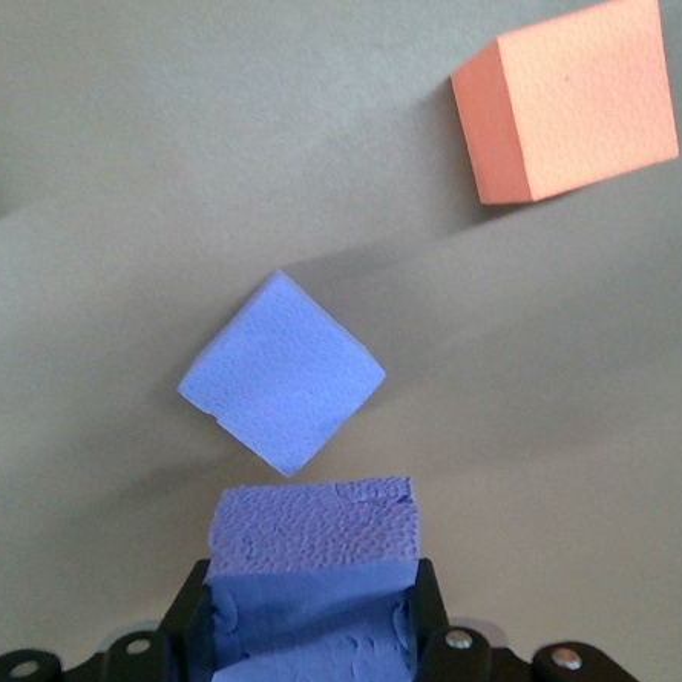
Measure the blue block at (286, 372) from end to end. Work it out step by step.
Actual span ≈ 6.1 cm
Opposite edges: (231, 434), (334, 320)
Span in the image = √((334 - 231)² + (434 - 320)²) = 154 px
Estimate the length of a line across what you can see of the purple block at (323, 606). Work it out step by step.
Actual span ≈ 4.4 cm
Opposite edges: (215, 605), (403, 608)
Span in the image = √((403 - 215)² + (608 - 605)²) = 188 px
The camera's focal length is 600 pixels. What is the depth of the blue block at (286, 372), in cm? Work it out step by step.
Distance = focal length × actual span / span in the image = 600 × 6.1 / 154 = 23.8 cm
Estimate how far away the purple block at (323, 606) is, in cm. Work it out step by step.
Distance = focal length × actual span / span in the image = 600 × 4.4 / 188 = 14.0 cm
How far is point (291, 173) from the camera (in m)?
0.268
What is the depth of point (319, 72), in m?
0.257
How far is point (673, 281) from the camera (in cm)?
29.9
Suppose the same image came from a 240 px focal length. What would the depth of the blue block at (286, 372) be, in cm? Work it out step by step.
Distance = focal length × actual span / span in the image = 240 × 6.1 / 154 = 9.5 cm
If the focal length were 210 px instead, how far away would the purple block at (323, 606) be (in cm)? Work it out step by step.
Distance = focal length × actual span / span in the image = 210 × 4.4 / 188 = 4.9 cm
